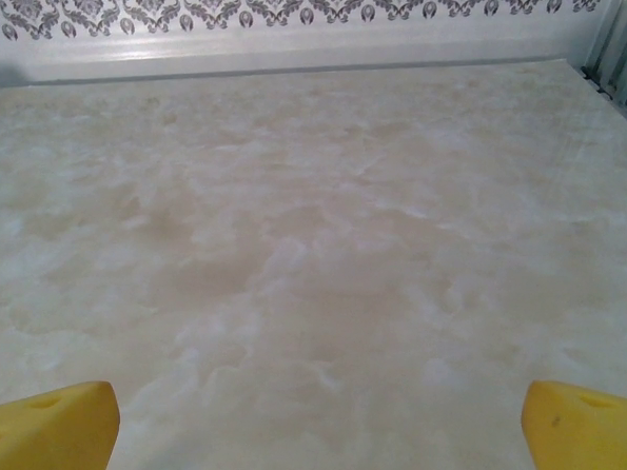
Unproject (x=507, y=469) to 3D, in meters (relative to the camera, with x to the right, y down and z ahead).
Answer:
(0.073, 0.088, 0.150)

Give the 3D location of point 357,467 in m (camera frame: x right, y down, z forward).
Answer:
(0.017, 0.088, 0.154)

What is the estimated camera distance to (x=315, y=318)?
0.204 meters

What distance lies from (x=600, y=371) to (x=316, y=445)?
127mm

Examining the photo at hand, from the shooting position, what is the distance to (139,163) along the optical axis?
31.2 centimetres

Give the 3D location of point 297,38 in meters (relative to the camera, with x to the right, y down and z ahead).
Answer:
(-0.016, -0.197, 0.420)

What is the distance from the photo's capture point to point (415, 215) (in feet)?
0.835

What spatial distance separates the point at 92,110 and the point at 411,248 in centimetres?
32.0

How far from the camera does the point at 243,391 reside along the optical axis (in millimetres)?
178

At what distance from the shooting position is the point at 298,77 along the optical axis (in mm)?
407

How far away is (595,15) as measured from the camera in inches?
15.95

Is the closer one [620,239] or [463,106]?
[620,239]

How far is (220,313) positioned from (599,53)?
458 mm

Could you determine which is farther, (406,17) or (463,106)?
(406,17)

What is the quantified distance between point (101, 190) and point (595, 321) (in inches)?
12.12

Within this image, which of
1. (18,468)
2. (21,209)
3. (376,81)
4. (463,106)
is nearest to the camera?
(18,468)

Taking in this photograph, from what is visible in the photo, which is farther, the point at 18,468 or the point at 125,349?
the point at 125,349

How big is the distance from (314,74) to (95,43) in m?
0.226

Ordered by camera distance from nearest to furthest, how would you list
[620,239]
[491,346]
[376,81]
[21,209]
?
[491,346]
[620,239]
[21,209]
[376,81]

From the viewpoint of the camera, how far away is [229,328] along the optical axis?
0.203 m

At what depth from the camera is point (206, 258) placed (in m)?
0.238

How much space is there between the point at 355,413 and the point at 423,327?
0.054m

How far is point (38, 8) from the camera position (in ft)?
1.331
